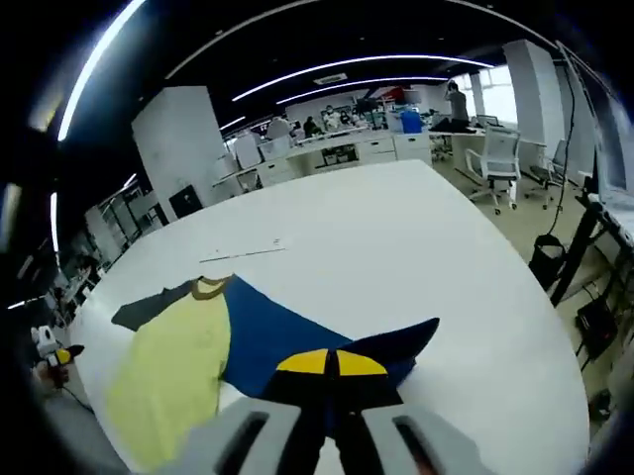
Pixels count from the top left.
Operator: What's nearer the camera in this picture, the spot at pixel [319, 109] or the spot at pixel [171, 171]?
Robot: spot at pixel [171, 171]
Operator: What's nearer the camera in this picture, the spot at pixel [323, 221] or the spot at pixel [233, 287]?
Robot: spot at pixel [233, 287]
Operator: What's nearer the camera in this picture, the spot at pixel [386, 153] or the spot at pixel [411, 311]?
Robot: spot at pixel [411, 311]
Operator: From the camera, how far is the spot at pixel [479, 125]? Answer in cm.
Robot: 217
